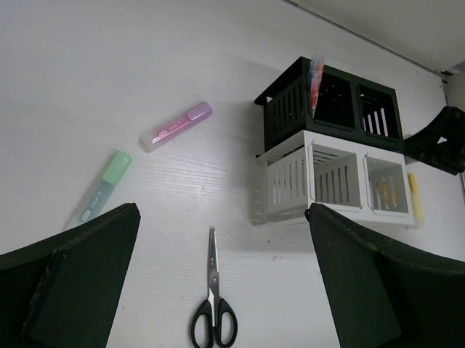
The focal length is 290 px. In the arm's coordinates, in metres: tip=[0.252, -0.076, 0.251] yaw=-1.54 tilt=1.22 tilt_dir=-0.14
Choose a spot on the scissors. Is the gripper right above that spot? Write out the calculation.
Scissors: at (213, 307)
Spot straight below the gripper: (150, 241)
Offset right in the picture ≈ 0.087 m
Offset up in the picture ≈ -0.084 m
Picture right, in the arm's axes = (cos(yaw), sin(yaw)) = (cos(-1.54), sin(-1.54)) = (0.031, -1.000)
Picture up, in the arm's axes = (-sin(yaw), cos(yaw)) = (1.000, 0.031)
Move = offset right · picture right + offset up · picture up = 0.087 · (0.031, -1.000) + (-0.084) · (1.000, 0.031) = (-0.081, -0.090) m
Goal = tip + move = (0.252, -0.076) + (-0.081, -0.090) = (0.171, -0.166) m
Distance to move = √((-0.081)² + (-0.090)²) = 0.121 m
Lined up (within 0.02 m)? 0.121 ≥ 0.02, so no
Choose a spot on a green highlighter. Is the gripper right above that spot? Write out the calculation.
Green highlighter: at (89, 209)
Spot straight below the gripper: (150, 241)
Offset right in the picture ≈ -0.074 m
Offset up in the picture ≈ 0.033 m
Picture right, in the arm's axes = (cos(yaw), sin(yaw)) = (cos(-1.54), sin(-1.54)) = (0.031, -1.000)
Picture up, in the arm's axes = (-sin(yaw), cos(yaw)) = (1.000, 0.031)
Move = offset right · picture right + offset up · picture up = -0.074 · (0.031, -1.000) + 0.033 · (1.000, 0.031) = (0.031, 0.075) m
Goal = tip + move = (0.252, -0.076) + (0.031, 0.075) = (0.283, -0.001) m
Distance to move = √(0.031² + 0.075²) = 0.081 m
Lined up (within 0.02 m)? 0.081 ≥ 0.02, so no
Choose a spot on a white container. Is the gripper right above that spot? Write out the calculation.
White container: at (357, 179)
Spot straight below the gripper: (150, 241)
Offset right in the picture ≈ 0.236 m
Offset up in the picture ≈ 0.075 m
Picture right, in the arm's axes = (cos(yaw), sin(yaw)) = (cos(-1.54), sin(-1.54)) = (0.031, -1.000)
Picture up, in the arm's axes = (-sin(yaw), cos(yaw)) = (1.000, 0.031)
Move = offset right · picture right + offset up · picture up = 0.236 · (0.031, -1.000) + 0.075 · (1.000, 0.031) = (0.082, -0.234) m
Goal = tip + move = (0.252, -0.076) + (0.082, -0.234) = (0.334, -0.310) m
Distance to move = √(0.082² + (-0.234)²) = 0.248 m
Lined up (within 0.02 m)? 0.248 ≥ 0.02, so no
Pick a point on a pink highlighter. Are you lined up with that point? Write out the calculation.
Pink highlighter: at (155, 137)
Spot straight below the gripper: (150, 241)
Offset right in the picture ≈ -0.006 m
Offset up in the picture ≈ 0.138 m
Picture right, in the arm's axes = (cos(yaw), sin(yaw)) = (cos(-1.54), sin(-1.54)) = (0.031, -1.000)
Picture up, in the arm's axes = (-sin(yaw), cos(yaw)) = (1.000, 0.031)
Move = offset right · picture right + offset up · picture up = -0.006 · (0.031, -1.000) + 0.138 · (1.000, 0.031) = (0.138, 0.010) m
Goal = tip + move = (0.252, -0.076) + (0.138, 0.010) = (0.390, -0.066) m
Distance to move = √(0.138² + 0.010²) = 0.138 m
Lined up (within 0.02 m)? 0.138 ≥ 0.02, so no
